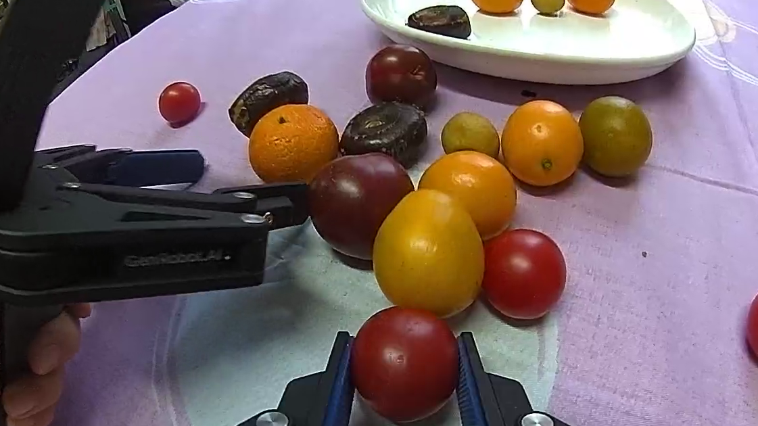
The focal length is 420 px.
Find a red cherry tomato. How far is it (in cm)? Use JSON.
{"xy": [525, 262], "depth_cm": 13.0}
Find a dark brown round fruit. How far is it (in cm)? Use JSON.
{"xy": [356, 192], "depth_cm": 14.7}
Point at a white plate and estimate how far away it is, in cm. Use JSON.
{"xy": [642, 36], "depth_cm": 25.8}
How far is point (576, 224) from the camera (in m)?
0.167
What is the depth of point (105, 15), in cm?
125.2
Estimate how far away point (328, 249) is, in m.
0.172
